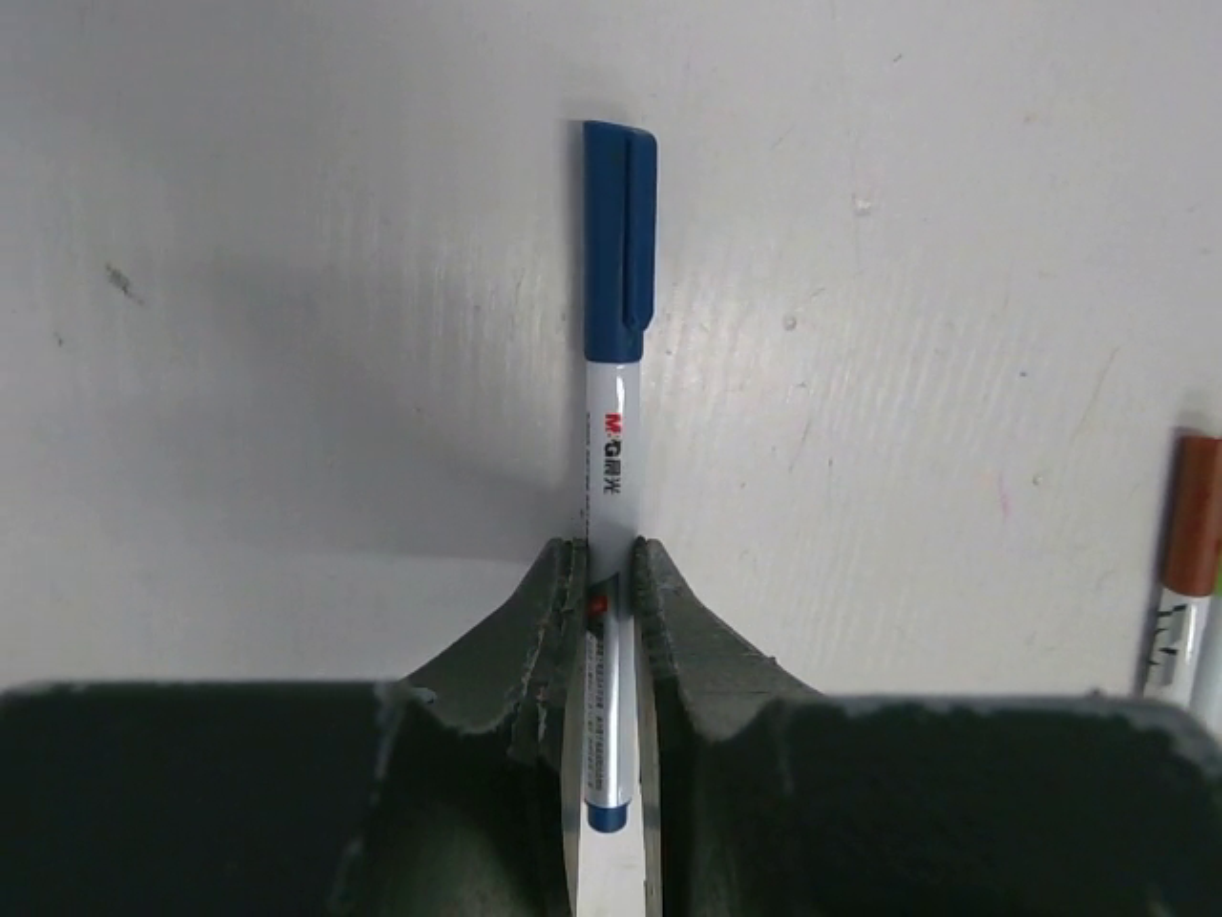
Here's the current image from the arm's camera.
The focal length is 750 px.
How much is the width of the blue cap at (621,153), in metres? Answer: roughly 0.012 m
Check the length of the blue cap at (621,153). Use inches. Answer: 1.6 in or so.
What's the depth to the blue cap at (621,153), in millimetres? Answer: It's about 129 mm away.
